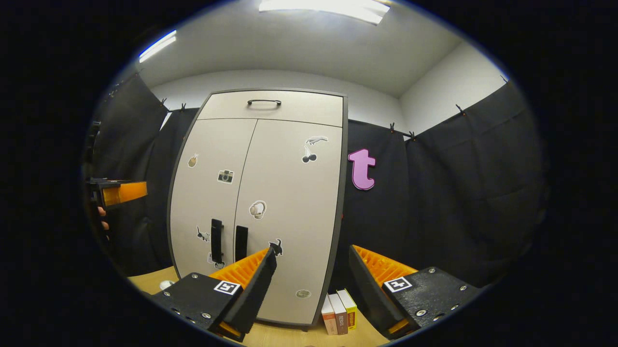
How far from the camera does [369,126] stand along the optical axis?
40.39 inches

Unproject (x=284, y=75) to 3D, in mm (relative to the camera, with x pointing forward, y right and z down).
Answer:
(1568, -332, -1500)

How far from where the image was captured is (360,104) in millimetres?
1647

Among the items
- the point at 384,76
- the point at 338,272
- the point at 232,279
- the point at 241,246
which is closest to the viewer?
the point at 232,279

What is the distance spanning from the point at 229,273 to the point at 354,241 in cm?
81.9

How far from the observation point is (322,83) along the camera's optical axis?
5.420 feet

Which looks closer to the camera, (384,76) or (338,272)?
(338,272)

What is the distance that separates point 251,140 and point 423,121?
72.70 inches

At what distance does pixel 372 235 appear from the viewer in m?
0.785

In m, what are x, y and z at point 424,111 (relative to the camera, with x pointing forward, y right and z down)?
(1.287, 1.345, -0.889)

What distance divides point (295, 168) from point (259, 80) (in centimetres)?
182.9

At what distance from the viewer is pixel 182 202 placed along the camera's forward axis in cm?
36.3

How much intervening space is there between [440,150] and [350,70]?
161.0 centimetres

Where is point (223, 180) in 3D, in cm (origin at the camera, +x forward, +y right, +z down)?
(38.9, -24.5, 0.9)

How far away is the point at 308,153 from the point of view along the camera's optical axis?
16.56 inches

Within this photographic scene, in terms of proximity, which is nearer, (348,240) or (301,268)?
(301,268)

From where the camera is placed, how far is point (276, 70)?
1565 mm

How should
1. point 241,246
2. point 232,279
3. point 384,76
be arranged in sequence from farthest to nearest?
point 384,76, point 241,246, point 232,279

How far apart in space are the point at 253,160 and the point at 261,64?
6.536ft

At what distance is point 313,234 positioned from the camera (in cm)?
36.9

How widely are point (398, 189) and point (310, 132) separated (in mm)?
762

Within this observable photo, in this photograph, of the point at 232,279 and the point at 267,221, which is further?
the point at 267,221

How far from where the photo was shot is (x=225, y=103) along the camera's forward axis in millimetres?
463
